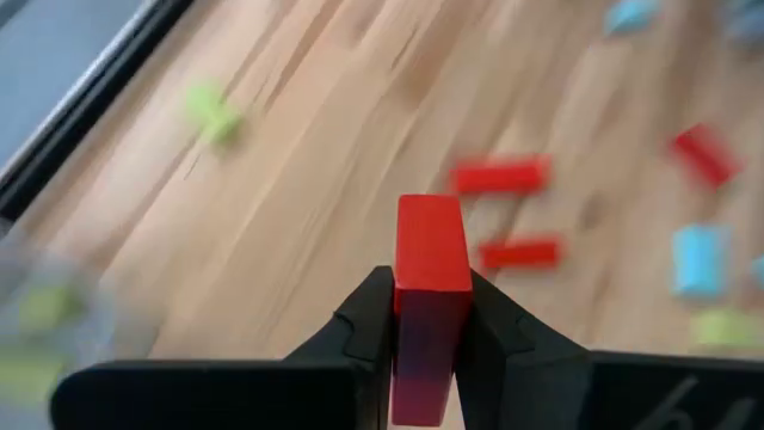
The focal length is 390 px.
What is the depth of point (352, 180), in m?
0.37
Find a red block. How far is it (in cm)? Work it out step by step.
Position in the image: (433, 280)
Endpoints: (396, 309), (468, 311)
Apparent size = √((468 - 396)² + (311 - 309)²) = 72 px
True size ≈ 1.5 cm
Depth = focal length · true size / apparent size = 390 · 1.5 / 72 = 8.1 cm
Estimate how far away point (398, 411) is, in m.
0.10
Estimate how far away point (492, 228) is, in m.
0.36
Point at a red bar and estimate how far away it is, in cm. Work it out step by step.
Position in the image: (698, 145)
Endpoints: (685, 131), (728, 179)
Apparent size = √((728 - 685)² + (179 - 131)²) = 64 px
True size ≈ 6.3 cm
Depth = focal length · true size / apparent size = 390 · 6.3 / 64 = 38.4 cm
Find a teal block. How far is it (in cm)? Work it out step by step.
Position in the image: (701, 240)
Endpoints: (700, 225), (700, 296)
Apparent size = 296 - 225 = 71 px
True size ≈ 7.1 cm
Depth = focal length · true size / apparent size = 390 · 7.1 / 71 = 39.0 cm
